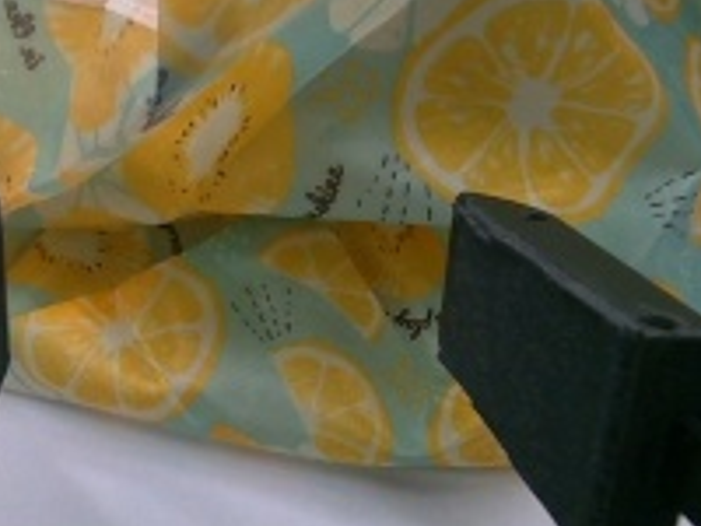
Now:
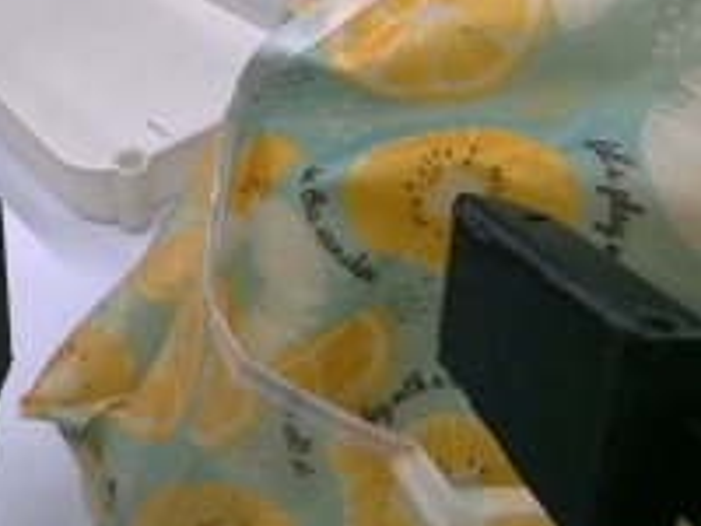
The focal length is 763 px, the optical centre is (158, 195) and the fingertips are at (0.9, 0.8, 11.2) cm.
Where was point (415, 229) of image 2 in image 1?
out of view
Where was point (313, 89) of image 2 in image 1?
out of view
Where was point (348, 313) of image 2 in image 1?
out of view
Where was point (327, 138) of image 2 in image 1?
out of view
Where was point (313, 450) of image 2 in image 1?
[36, 27]
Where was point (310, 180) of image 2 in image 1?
out of view
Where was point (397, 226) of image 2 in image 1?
out of view
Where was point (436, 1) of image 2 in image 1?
out of view
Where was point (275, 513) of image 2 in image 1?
[21, 138]
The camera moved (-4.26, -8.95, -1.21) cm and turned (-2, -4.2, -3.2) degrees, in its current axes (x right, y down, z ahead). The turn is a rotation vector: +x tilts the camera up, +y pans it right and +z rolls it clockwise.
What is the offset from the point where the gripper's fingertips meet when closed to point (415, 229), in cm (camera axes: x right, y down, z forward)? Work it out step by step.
Same point in image 1: out of view, so can't triangulate
Depth ~ 16.8 cm
Right of the camera = (x - centre x) * depth / focal length = (415 - 158) * 16.8 / 763 = 5.7 cm
Down from the camera = (y - centre y) * depth / focal length = (229 - 195) * 16.8 / 763 = 0.7 cm
Offset = (right, down, depth) - fingertips = (5.7, 0.7, 16.8) - (0.9, 0.8, 11.2) = (4.8, -0.1, 5.6) cm
Between the fingers? no
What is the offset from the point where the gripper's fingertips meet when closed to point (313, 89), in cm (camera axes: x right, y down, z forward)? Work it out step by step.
Same point in image 1: out of view, so can't triangulate
Depth ~ 17.4 cm
Right of the camera = (x - centre x) * depth / focal length = (313 - 158) * 17.4 / 763 = 3.5 cm
Down from the camera = (y - centre y) * depth / focal length = (89 - 195) * 17.4 / 763 = -2.4 cm
Offset = (right, down, depth) - fingertips = (3.5, -2.4, 17.4) - (0.9, 0.8, 11.2) = (2.6, -3.2, 6.2) cm
Between the fingers? no
